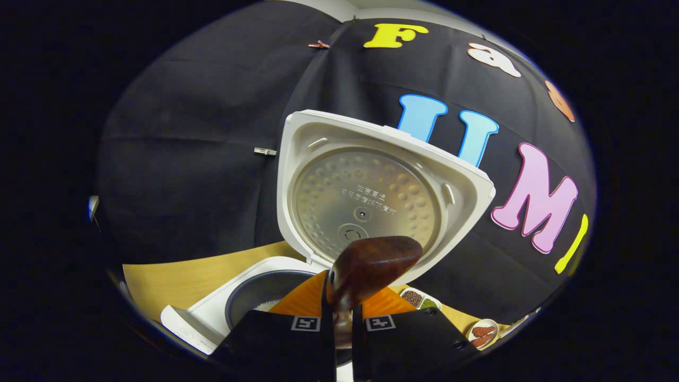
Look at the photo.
Please give distance of the spot at pixel 428,131 from the spot at pixel 310,263. I need it in cm. ~50.8 centimeters
I need the actual distance from the spot at pixel 406,285 to the spot at pixel 346,147, not the on-screen one. I need it in cm. ~51.2 centimeters
Does the spot at pixel 406,285 fall at a range of less than 100 centimeters from the camera? Return a boolean. true
